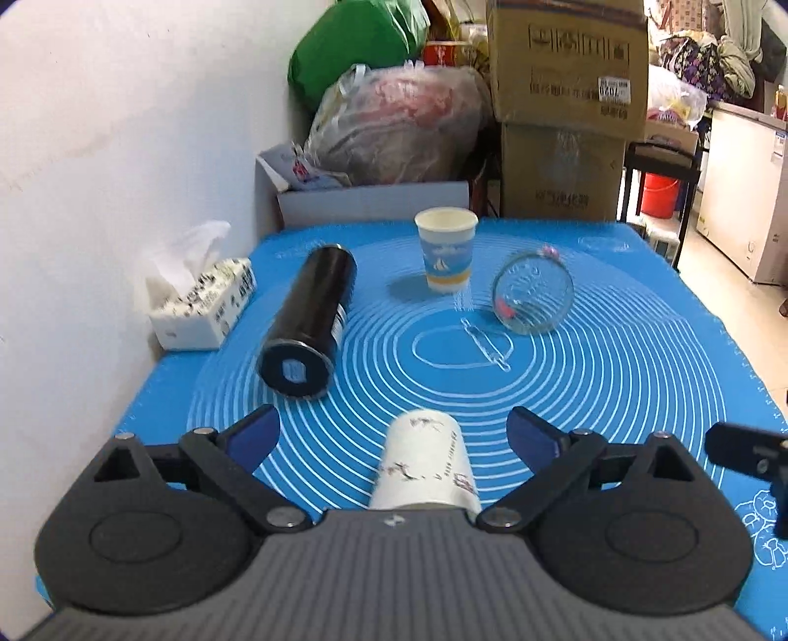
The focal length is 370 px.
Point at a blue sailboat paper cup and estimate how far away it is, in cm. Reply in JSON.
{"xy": [447, 230], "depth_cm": 38.3}
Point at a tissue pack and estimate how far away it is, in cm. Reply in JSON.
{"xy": [198, 319], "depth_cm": 35.8}
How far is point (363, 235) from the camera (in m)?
0.608
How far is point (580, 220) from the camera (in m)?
0.644
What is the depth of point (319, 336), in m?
0.297
